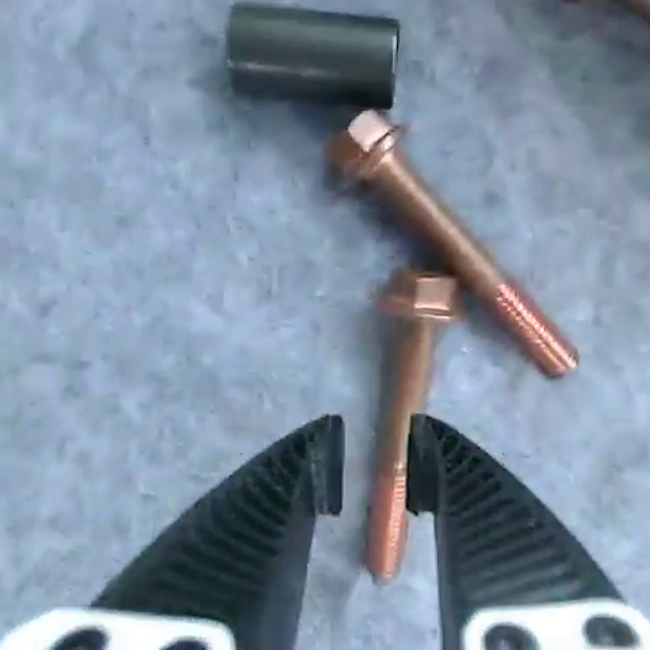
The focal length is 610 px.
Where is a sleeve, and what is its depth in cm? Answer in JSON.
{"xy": [313, 52], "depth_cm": 12.1}
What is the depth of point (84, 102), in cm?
13.5
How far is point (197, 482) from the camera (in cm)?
14.6
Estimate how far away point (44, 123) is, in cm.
13.5
